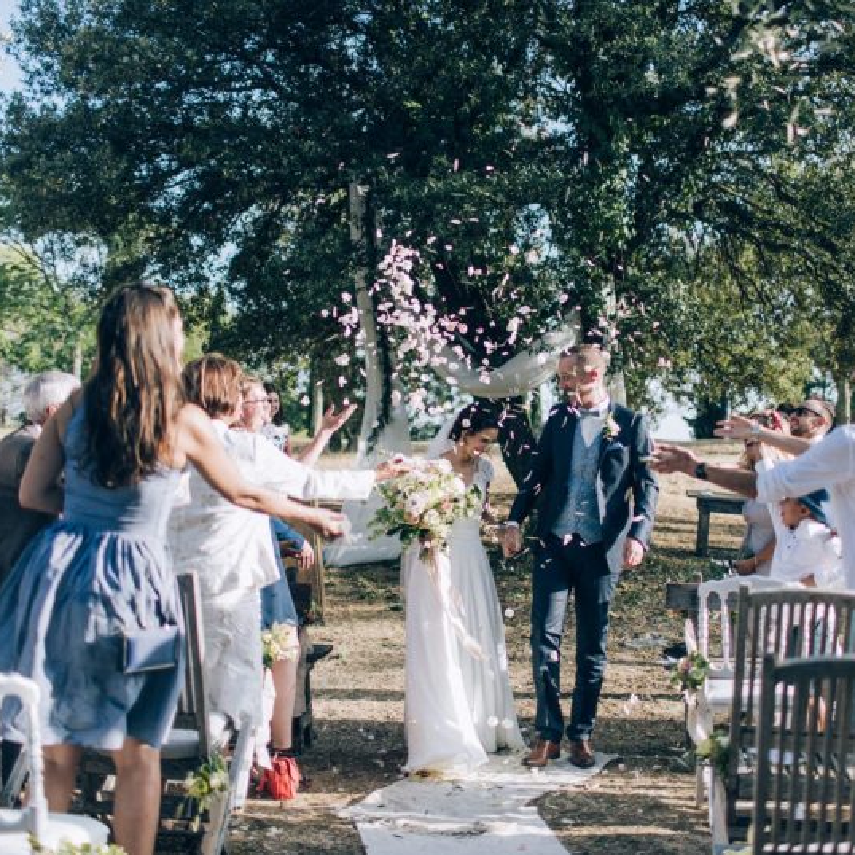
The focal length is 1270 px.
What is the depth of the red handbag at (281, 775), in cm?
589.1
